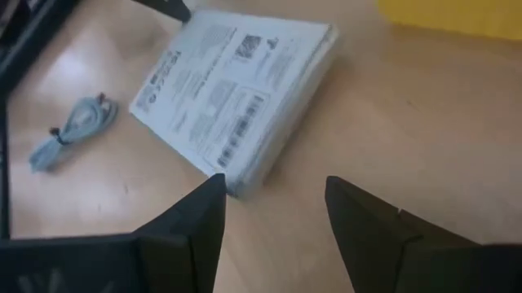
What do the fingertips have to move, sideways, up/down and forward/back, to reach the yellow bin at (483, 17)?
Go 6.3 centimetres to the right, 6.5 centimetres up and 0.1 centimetres forward.
